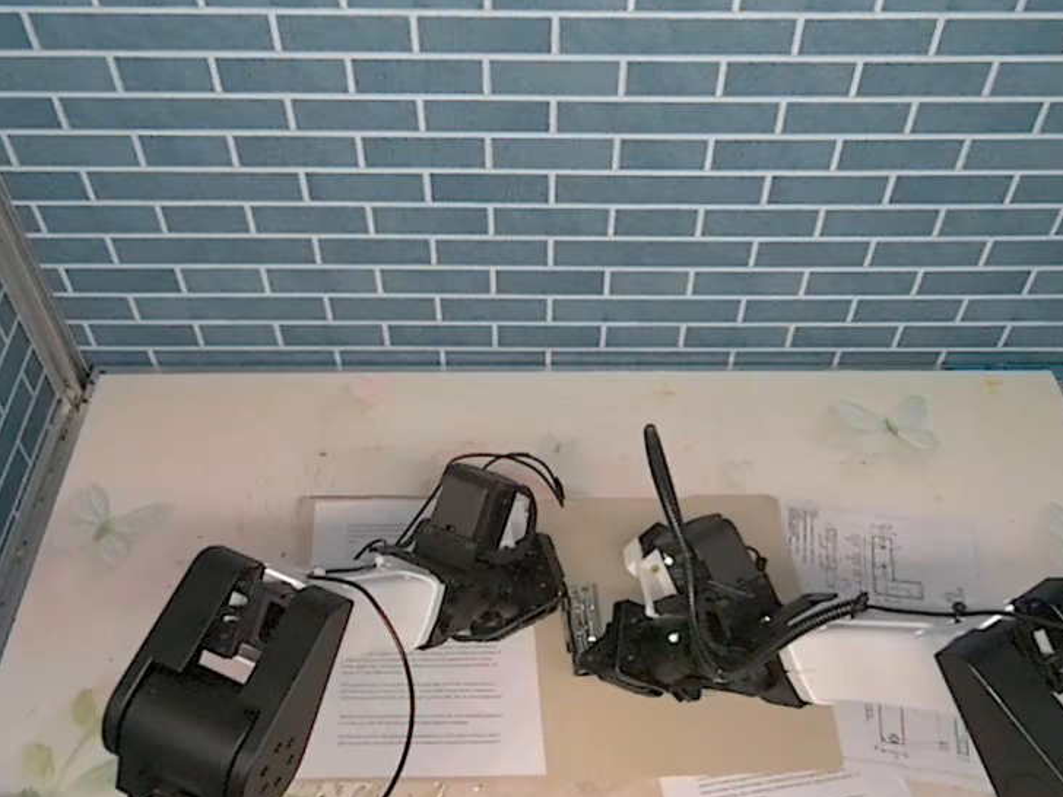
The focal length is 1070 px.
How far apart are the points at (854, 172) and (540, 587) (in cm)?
52.4
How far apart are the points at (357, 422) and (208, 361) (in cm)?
22.4
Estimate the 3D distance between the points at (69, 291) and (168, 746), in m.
0.80
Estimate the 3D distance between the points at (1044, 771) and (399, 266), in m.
0.84
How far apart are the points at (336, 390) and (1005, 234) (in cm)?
75.1
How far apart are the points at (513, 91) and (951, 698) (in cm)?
68.8
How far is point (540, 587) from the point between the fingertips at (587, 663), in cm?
9.7
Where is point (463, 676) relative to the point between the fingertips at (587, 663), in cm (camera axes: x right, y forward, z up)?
-11.4, -0.6, -1.1
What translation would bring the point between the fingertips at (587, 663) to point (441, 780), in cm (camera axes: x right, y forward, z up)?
-12.8, -6.0, -9.0
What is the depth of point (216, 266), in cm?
116.6
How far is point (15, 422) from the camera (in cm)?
117.2
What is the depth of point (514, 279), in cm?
117.6
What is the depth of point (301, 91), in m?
1.01
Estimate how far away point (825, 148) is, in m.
1.06
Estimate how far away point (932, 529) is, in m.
1.11
